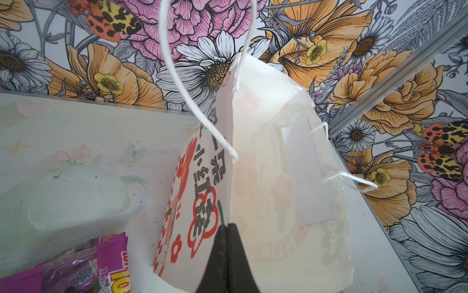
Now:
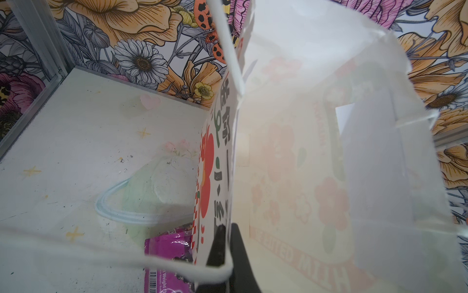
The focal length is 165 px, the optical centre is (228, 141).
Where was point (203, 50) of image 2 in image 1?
[77, 27]
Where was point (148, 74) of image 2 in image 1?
[25, 74]
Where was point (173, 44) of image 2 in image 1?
[33, 25]
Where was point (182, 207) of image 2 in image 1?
[75, 230]
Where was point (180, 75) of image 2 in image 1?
[68, 68]
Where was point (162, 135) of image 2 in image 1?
[50, 144]
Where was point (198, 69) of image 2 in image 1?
[86, 56]
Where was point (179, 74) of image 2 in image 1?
[65, 67]
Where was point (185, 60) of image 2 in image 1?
[63, 46]
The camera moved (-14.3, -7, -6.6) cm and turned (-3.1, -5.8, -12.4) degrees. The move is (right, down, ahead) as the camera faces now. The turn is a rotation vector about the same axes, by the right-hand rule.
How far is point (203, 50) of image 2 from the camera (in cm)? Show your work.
In image 1: (77, 27)
Lens distortion: small, but non-square pixels can throw off triangulation
Depth by eye ≈ 38.6 cm
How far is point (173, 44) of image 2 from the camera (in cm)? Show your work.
In image 1: (33, 25)
Lens distortion: small, but non-square pixels can throw off triangulation
Depth by eye ≈ 38.0 cm
